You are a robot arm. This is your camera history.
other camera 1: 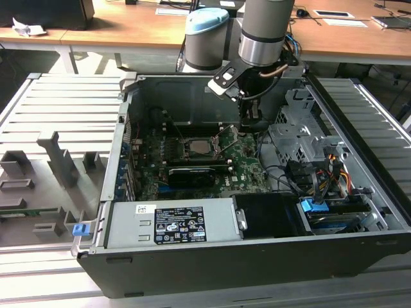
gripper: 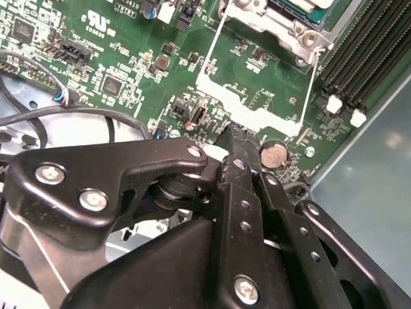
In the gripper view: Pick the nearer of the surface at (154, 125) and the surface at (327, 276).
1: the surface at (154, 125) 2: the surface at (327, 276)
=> 2
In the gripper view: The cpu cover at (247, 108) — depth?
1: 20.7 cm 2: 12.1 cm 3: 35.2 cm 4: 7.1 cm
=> 1
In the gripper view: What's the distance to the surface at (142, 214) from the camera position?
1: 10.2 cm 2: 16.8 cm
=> 1
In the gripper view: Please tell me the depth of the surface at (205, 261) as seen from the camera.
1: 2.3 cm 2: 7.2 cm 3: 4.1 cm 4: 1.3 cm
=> 2
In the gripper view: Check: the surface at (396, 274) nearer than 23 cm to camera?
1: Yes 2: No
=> 1
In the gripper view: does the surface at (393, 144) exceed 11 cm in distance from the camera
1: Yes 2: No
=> 1
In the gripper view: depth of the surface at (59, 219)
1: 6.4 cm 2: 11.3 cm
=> 1
